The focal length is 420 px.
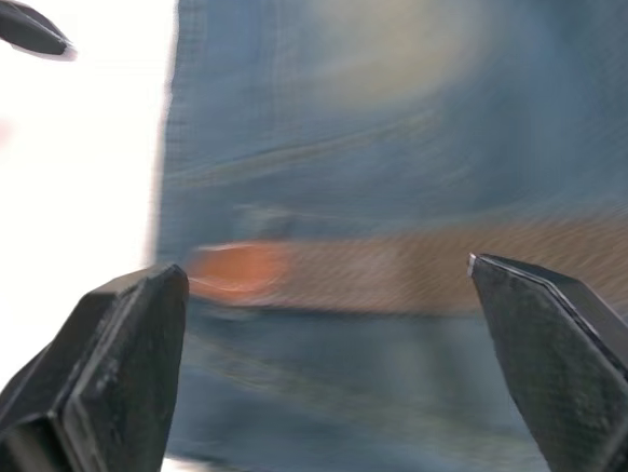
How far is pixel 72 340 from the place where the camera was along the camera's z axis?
62mm

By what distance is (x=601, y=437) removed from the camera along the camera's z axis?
62 millimetres

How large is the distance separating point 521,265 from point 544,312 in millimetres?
15

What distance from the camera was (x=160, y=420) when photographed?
0.079 metres

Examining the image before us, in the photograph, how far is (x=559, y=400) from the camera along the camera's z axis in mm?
72

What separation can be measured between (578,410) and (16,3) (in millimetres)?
325

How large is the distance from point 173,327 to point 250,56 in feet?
0.764

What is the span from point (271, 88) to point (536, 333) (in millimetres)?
221

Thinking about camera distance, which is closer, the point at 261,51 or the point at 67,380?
the point at 67,380

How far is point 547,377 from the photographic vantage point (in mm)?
75

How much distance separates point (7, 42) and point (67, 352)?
274 mm

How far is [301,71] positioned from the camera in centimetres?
25.6

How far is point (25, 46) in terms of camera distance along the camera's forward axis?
25.2cm

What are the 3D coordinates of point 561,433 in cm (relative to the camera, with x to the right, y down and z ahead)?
(4.1, 3.3, 7.1)

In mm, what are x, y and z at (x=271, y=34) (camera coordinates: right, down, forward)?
(-29, -134, 280)

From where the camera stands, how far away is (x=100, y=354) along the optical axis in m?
0.060

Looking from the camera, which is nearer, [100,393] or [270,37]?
[100,393]

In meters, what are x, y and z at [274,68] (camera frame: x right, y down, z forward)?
(-0.025, -0.105, 0.265)

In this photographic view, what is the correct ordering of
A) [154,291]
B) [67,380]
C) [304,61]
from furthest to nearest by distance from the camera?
[304,61] > [154,291] > [67,380]

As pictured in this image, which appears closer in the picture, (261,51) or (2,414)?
(2,414)

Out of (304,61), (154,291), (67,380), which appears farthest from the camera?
(304,61)

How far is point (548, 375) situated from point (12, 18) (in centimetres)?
31.3

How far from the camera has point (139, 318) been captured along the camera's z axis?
70mm
